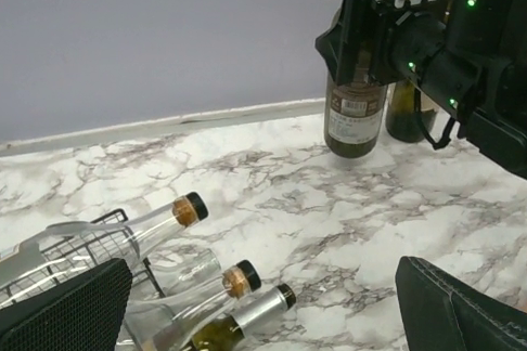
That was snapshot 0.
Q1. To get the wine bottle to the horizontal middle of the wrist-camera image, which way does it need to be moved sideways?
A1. Right.

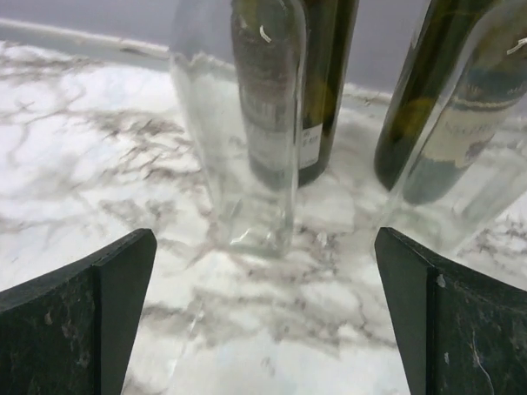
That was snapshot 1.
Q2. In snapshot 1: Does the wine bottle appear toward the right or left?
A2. Right.

